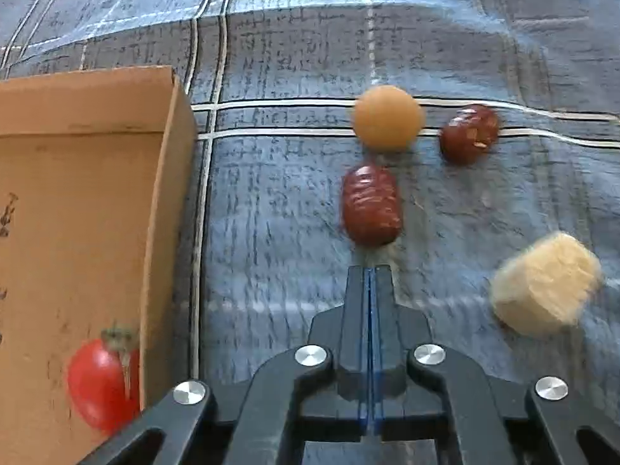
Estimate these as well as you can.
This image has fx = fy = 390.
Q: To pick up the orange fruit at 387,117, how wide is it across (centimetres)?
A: 2.7 centimetres
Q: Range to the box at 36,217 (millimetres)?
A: 127 millimetres
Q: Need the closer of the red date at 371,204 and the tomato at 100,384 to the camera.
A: the tomato
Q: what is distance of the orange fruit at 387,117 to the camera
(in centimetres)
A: 14.5 centimetres
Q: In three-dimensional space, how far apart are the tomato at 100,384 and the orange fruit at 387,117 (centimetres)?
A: 13.4 centimetres
